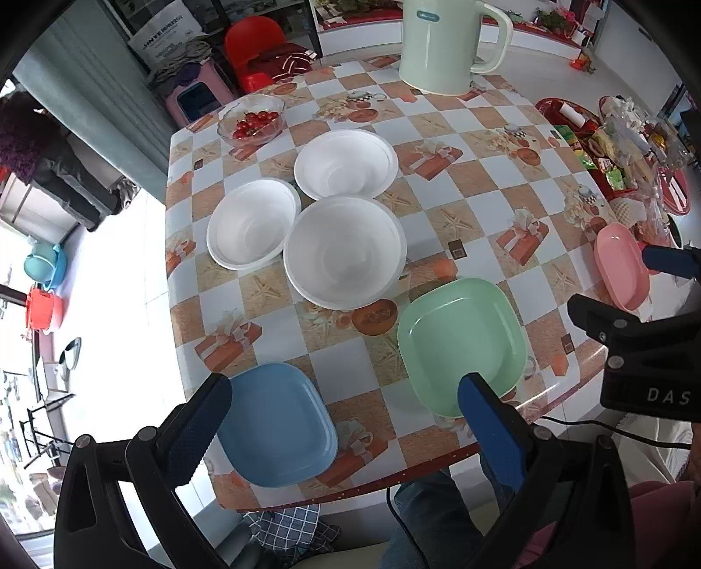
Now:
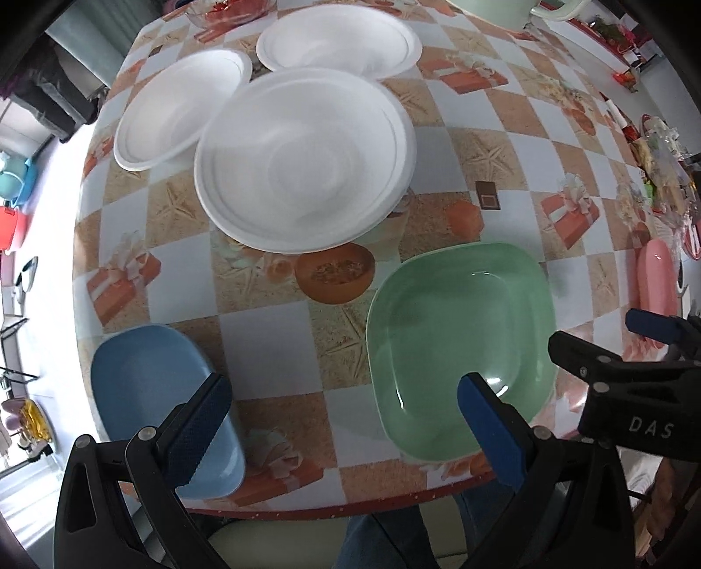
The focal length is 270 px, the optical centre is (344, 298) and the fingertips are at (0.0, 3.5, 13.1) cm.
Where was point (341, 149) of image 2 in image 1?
[363, 244]
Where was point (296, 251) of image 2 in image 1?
[351, 308]
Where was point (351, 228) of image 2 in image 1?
[380, 290]
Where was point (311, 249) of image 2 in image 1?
[359, 306]
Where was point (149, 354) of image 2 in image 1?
[267, 384]
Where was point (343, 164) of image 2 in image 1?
[366, 253]
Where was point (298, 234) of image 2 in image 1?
[349, 298]
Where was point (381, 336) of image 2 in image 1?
[409, 349]
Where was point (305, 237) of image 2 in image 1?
[354, 300]
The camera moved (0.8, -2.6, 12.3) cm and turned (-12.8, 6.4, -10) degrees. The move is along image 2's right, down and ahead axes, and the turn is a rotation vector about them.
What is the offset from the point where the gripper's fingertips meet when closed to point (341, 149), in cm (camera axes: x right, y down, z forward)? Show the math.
In image 1: (363, 244)
Lens distortion: too large to triangulate
Depth by eye ≈ 14.9 cm
Right of the camera ≈ -0.2 cm
Down from the camera ≈ -9.2 cm
From the fingertips = (right, down, depth) - fingertips = (-0.2, -9.2, 14.9) - (0.0, 3.5, 13.1) = (-0.2, -12.7, 1.8) cm
Would the fingertips close on that exact spot? no
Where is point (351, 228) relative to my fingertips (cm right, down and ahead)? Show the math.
In image 1: (380, 290)
Lens distortion: small
Corrected for the turn = (380, 290) rotated by (12.8, -6.4, 10) degrees = (356, 233)
Parallax in x = 356 - 351 = 5 px, too small to triangulate
Depth by eye ≈ 13.8 cm
Right of the camera = (x - centre x) · depth / focal length = (351 - 344) · 13.8 / 270 = 0.4 cm
Down from the camera = (y - centre y) · depth / focal length = (228 - 298) · 13.8 / 270 = -3.6 cm
From the fingertips = (right, down, depth) - fingertips = (0.4, -3.6, 13.8) - (0.0, 3.5, 13.1) = (0.4, -7.1, 0.7) cm
Would the fingertips close on that exact spot? no
